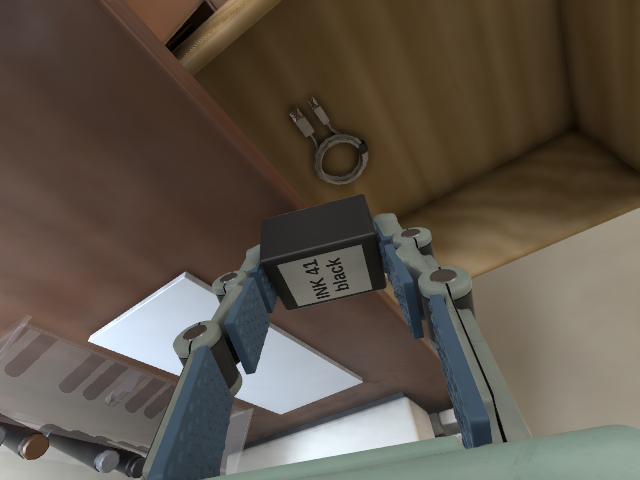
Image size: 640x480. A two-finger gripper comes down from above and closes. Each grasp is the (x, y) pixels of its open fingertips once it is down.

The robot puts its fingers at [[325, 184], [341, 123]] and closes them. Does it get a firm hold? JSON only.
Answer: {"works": true}

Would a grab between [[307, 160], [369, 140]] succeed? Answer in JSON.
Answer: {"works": true}

